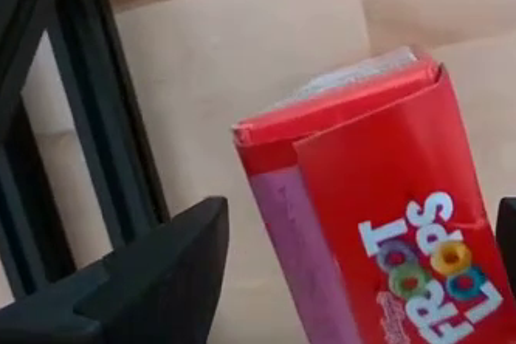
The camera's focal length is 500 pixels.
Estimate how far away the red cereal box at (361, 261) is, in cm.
9.6
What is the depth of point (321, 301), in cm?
9.7
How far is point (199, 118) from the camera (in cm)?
22.3
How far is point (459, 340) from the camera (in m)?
0.094
